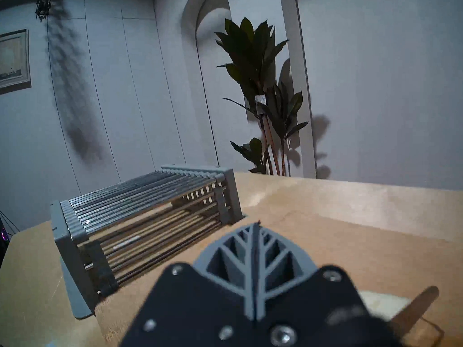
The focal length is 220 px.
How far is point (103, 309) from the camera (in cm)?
17.5
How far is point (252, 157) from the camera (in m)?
1.534
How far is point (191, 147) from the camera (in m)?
2.608
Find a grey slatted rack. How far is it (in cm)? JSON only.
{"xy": [138, 222], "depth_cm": 23.4}
